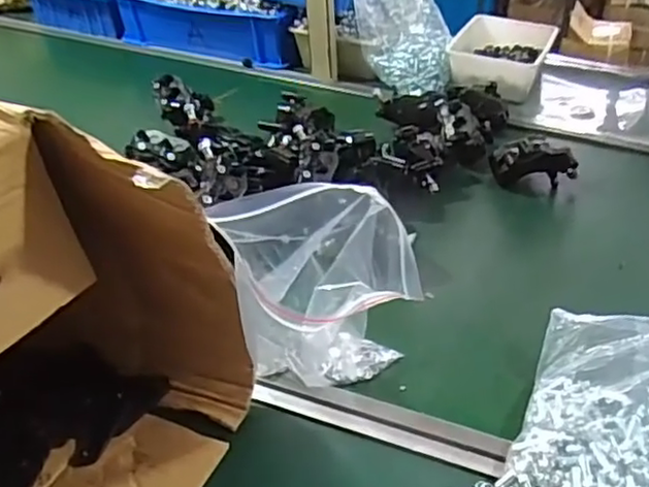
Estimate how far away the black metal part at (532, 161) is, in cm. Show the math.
Edge pixels: (488, 158), (578, 164)
True size ≈ 12.4 cm
Size in the image = √((578 - 488)² + (164 - 158)²) = 90 px
Focal length ≈ 660 px
Distance = focal length × true size / size in the image = 660 × 12.4 / 90 = 90.9 cm
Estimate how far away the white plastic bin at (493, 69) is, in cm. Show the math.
Edge pixels: (452, 39), (541, 68)
True size ≈ 16.1 cm
Size in the image = √((541 - 452)² + (68 - 39)²) = 94 px
Distance = focal length × true size / size in the image = 660 × 16.1 / 94 = 113.0 cm
